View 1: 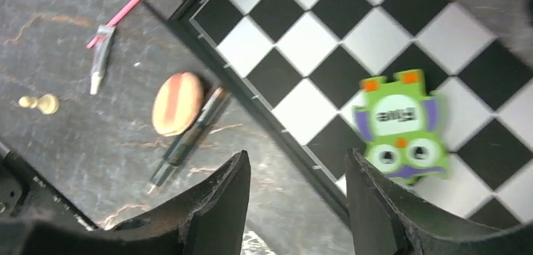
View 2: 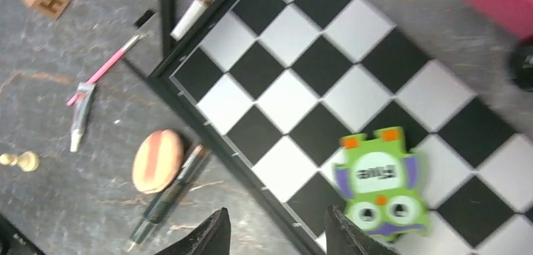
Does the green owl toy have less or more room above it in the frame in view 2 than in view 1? more
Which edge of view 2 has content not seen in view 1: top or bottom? top
